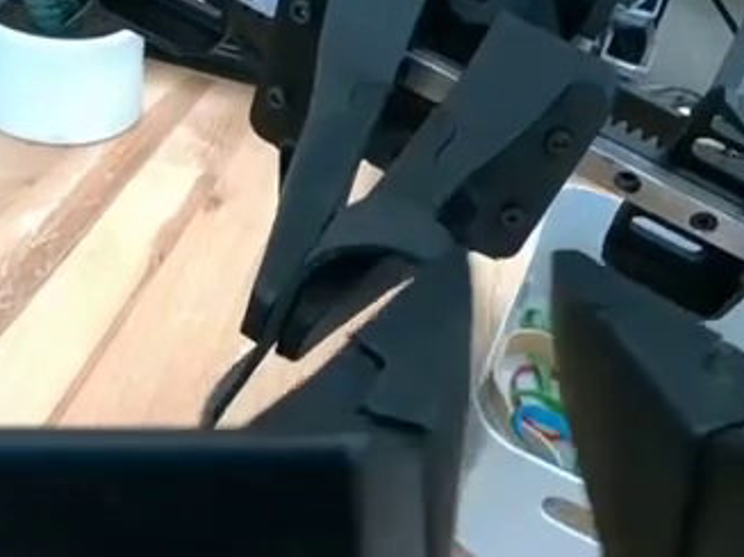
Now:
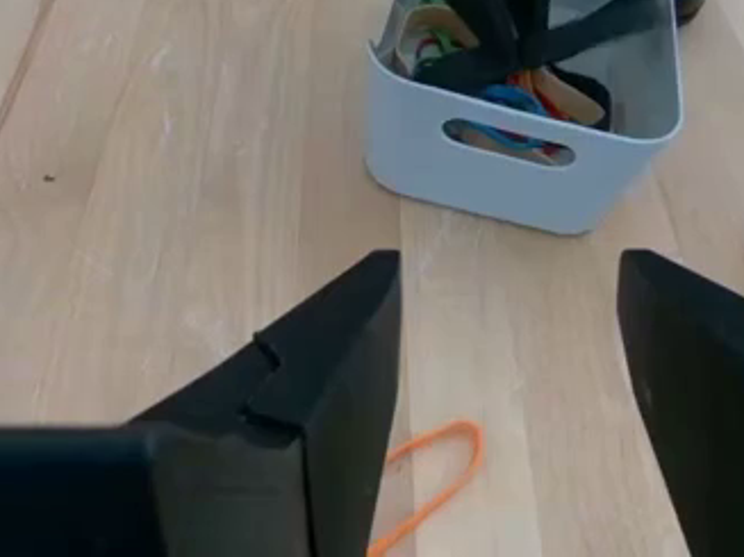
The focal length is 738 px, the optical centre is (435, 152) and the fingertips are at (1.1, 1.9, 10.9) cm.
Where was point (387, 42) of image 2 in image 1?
[488, 362]
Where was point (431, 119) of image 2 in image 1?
[531, 494]
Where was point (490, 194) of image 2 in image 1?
out of view
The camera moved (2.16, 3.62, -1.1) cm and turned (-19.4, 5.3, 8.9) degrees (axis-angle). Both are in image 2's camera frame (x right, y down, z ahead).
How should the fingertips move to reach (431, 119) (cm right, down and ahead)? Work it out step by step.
In image 1: (531, 494)
Lens distortion: small
Without the rotation = (531, 494) rotated by (19.4, -5.3, -8.9) degrees = (485, 210)
Disparity in y = 210 − 119 = 91 px
Pixels from centre = 210 − 152 = 58 px
Depth = (focal length × move down − pixels from centre × move ahead) ÷ disparity = (738 × 3.62 − 58 × (-1.1)) ÷ 91 = (2671.56 − (-63.8)) ÷ 91 = 2735.36 ÷ 91 = 30.1 cm
Right of the camera = (x − centre x) × depth ÷ focal length = (431 − 435) × 30.1 ÷ 738 = -0.2 cm
Down from the camera = (y − centre y) × depth ÷ focal length = (119 − 152) × 30.1 ÷ 738 = -1.3 cm
Offset = (right, down, depth) − fingertips = (-0.2, -1.3, 30.1) − (1.1, 1.9, 10.9) = (-1.3, -3.2, 19.2) cm
Between the fingers? no
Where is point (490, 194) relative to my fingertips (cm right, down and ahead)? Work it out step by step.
In image 1: out of view, so can't triangulate
Depth by eye ≈ 34.1 cm
Right of the camera = (x − centre x) × depth ÷ focal length = (490 − 435) × 34.1 ÷ 738 = 2.5 cm
Down from the camera = (y − centre y) × depth ÷ focal length = (194 − 152) × 34.1 ÷ 738 = 1.9 cm
Offset = (right, down, depth) − fingertips = (2.5, 1.9, 34.1) − (1.1, 1.9, 10.9) = (1.4, 0.0, 23.2) cm
Between the fingers? no
